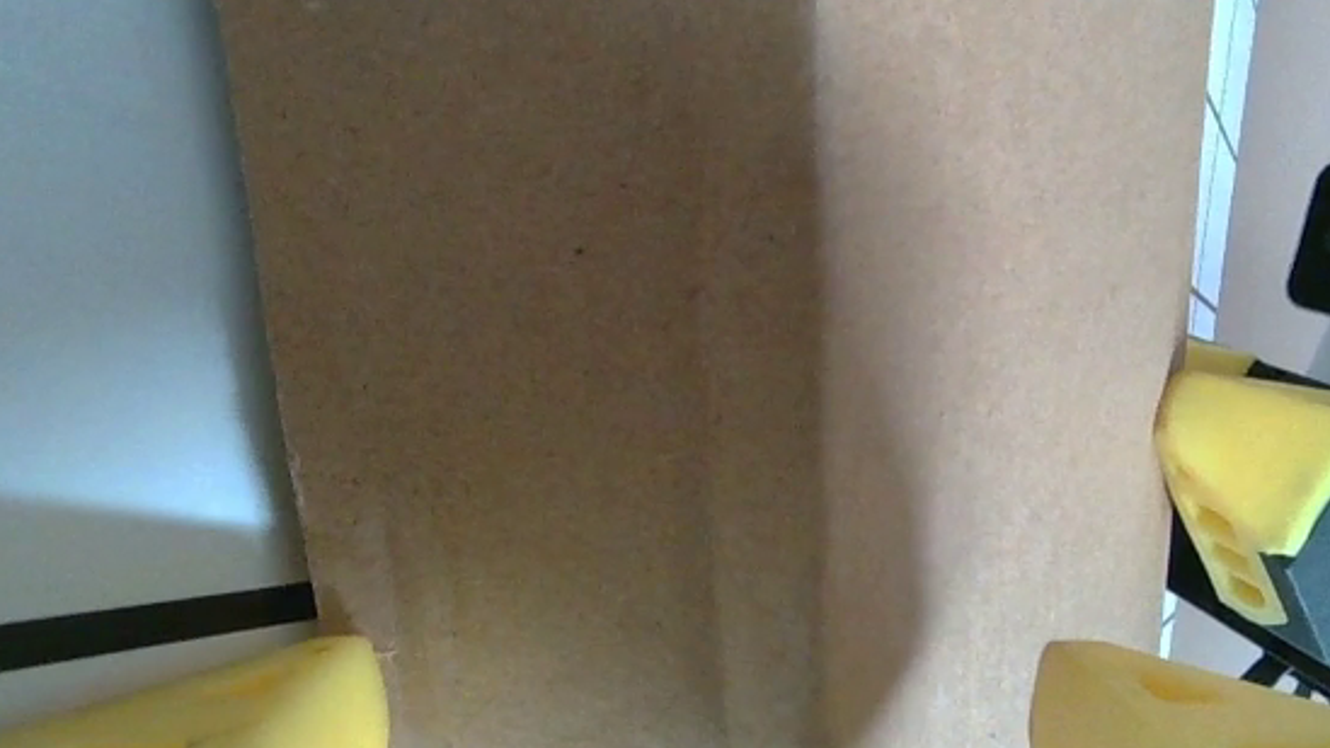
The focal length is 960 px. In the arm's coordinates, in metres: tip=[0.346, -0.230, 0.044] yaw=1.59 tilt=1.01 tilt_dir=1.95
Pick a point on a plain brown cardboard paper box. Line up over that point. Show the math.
Plain brown cardboard paper box: pixel (720, 114)
Going straight down, the gripper lands at: (705, 685)
Gap right in the picture ≈ -0.005 m
Gap up in the picture ≈ 0.054 m
Picture right, in the arm's axes = (cos(yaw), sin(yaw)) = (cos(1.59), sin(1.59)) = (-0.019, 1.000)
Picture up, in the arm's axes = (-sin(yaw), cos(yaw)) = (-1.000, -0.019)
Move = gap right × picture right + gap up × picture up = -0.005 × (-0.019, 1.000) + 0.054 × (-1.000, -0.019) = (-0.054, -0.006) m
Target = tip + move = (0.346, -0.230) + (-0.054, -0.006) = (0.292, -0.236) m
Distance to move = √((-0.054)² + (-0.006)²) = 0.054 m
Lined up before moving (within 0.02 m)? 0.054 ≥ 0.02, so no
